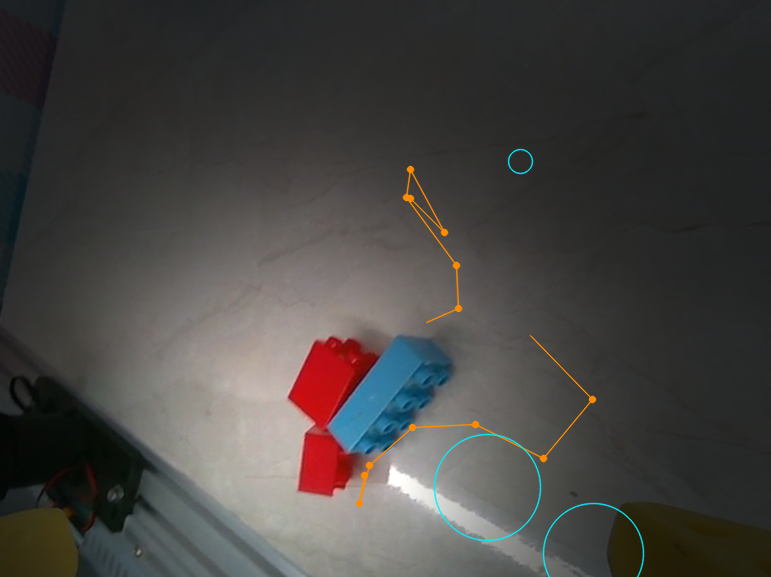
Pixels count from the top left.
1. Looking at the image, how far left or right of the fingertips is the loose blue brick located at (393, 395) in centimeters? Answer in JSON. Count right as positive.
{"right_cm": 2.7}
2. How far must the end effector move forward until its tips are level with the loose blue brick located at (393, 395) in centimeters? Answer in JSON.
{"value_cm": 15.0}
